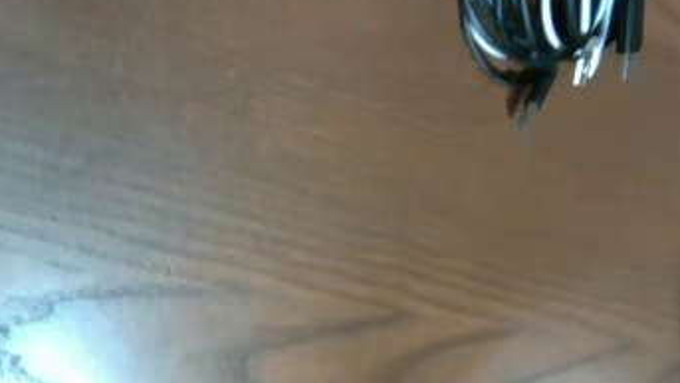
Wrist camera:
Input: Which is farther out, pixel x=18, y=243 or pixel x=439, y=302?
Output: pixel x=439, y=302
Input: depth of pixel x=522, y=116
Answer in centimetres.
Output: 34.5
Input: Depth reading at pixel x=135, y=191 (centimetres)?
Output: 27.1
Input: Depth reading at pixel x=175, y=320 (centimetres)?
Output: 29.5
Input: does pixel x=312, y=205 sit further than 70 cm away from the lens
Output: No
